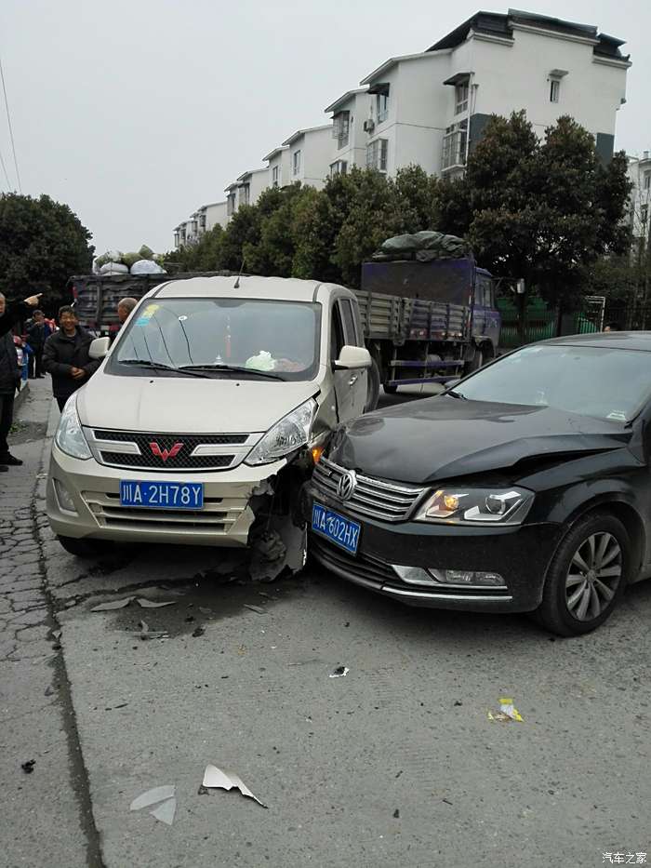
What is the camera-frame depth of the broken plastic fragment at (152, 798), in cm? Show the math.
Edges: (130, 806), (174, 788)
Actual size across the line of sight: about 16.2 cm
Apparent size = sqrt((174 - 130)^2 + (806 - 788)^2) = 48 px
Focal length: about 730 px
Distance from the camera = focal length * actual size / apparent size = 730 * 16.2 / 48 = 246.4 cm
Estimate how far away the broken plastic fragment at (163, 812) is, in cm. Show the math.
Edges: (171, 796), (171, 825)
Actual size across the line of sight: about 9.5 cm
Apparent size = 825 - 796 = 29 px
Distance from the camera = focal length * actual size / apparent size = 730 * 9.5 / 29 = 239.1 cm
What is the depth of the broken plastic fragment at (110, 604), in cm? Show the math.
Edges: (90, 610), (133, 600)
Actual size across the line of sight: about 24.4 cm
Apparent size = sqrt((133 - 90)^2 + (610 - 600)^2) = 44 px
Distance from the camera = focal length * actual size / apparent size = 730 * 24.4 / 44 = 404.8 cm
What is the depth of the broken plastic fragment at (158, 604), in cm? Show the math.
Edges: (136, 599), (175, 603)
Actual size across the line of sight: about 21.8 cm
Apparent size = sqrt((175 - 136)^2 + (603 - 599)^2) = 39 px
Distance from the camera = focal length * actual size / apparent size = 730 * 21.8 / 39 = 408.1 cm
